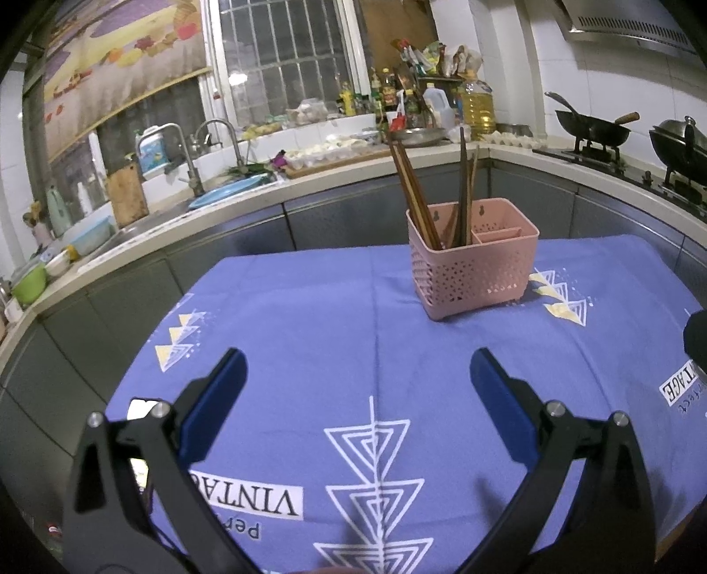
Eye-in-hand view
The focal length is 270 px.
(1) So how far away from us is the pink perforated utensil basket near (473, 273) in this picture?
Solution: approx. 308 mm
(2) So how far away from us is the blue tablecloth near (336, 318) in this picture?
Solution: approx. 377 mm
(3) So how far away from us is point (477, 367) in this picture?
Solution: approx. 103 mm
